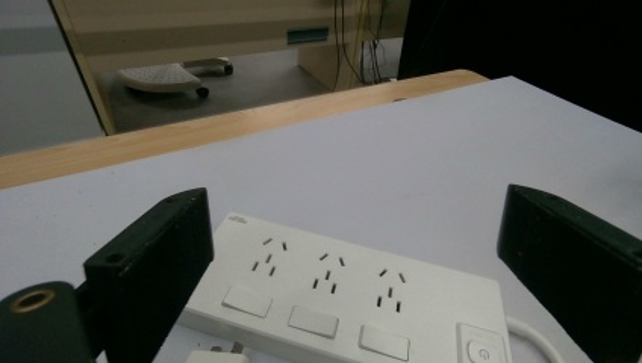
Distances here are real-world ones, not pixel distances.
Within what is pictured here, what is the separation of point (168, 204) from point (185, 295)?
0.92 inches

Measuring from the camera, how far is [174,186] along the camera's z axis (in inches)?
12.68

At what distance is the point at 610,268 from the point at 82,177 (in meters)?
0.390

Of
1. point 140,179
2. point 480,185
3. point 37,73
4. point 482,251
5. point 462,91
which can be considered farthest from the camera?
point 37,73

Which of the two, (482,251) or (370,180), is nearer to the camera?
(482,251)

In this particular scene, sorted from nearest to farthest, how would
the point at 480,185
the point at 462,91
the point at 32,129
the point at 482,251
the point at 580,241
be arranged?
the point at 580,241, the point at 482,251, the point at 480,185, the point at 462,91, the point at 32,129

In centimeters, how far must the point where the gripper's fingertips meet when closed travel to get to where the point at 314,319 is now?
11.8

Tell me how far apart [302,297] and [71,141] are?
1452 mm

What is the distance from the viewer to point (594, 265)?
6.8 centimetres

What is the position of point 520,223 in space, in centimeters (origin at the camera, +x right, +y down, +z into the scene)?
(5.4, 1.1, 8.8)

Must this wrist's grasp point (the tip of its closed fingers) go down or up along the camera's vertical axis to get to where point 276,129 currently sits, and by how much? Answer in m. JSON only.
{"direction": "up", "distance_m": 0.074}

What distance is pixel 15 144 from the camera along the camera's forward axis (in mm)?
1185

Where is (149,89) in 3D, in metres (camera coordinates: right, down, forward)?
(-0.900, -0.481, 1.709)

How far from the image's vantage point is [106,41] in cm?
118.2

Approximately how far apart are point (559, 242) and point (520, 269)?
16 millimetres

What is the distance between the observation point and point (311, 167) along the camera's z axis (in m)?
0.364

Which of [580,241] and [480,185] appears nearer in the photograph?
[580,241]

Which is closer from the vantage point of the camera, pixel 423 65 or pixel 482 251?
pixel 482 251

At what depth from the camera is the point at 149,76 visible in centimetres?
174.8

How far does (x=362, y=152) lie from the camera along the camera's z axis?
39.4cm

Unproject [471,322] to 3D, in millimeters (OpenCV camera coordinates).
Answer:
(96, 91, 209)

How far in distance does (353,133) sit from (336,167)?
77mm

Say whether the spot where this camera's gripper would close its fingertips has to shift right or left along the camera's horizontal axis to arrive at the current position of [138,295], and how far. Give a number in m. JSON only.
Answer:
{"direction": "left", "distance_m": 0.046}

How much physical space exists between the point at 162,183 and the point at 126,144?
0.400ft

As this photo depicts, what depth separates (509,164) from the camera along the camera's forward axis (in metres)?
0.398

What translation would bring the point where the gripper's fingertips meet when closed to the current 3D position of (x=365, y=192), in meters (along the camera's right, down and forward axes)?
(0.036, 0.004, 0.224)

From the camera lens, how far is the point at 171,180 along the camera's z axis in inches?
12.92
